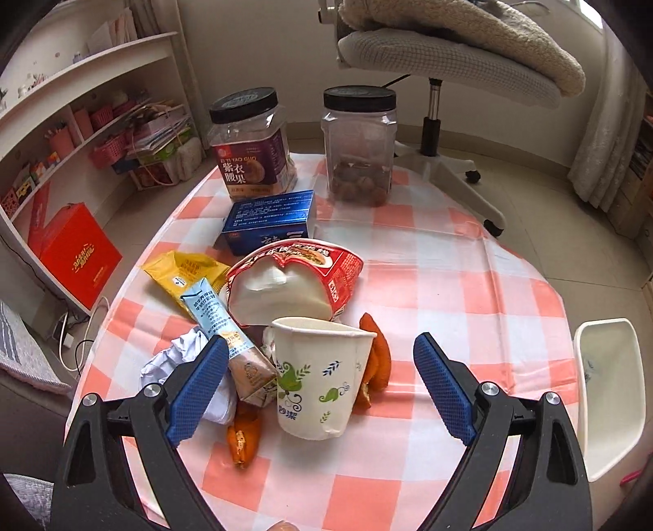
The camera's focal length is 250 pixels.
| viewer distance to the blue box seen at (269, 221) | 275 millimeters |
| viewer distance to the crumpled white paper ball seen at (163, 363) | 176 millimeters |
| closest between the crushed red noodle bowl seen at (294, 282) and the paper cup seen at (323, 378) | the paper cup |
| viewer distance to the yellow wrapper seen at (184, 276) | 289 millimeters |
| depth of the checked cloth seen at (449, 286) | 253 millimeters |
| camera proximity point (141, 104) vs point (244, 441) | point (244, 441) |
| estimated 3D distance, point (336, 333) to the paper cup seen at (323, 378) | 30 millimeters |
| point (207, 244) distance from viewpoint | 328 millimeters |
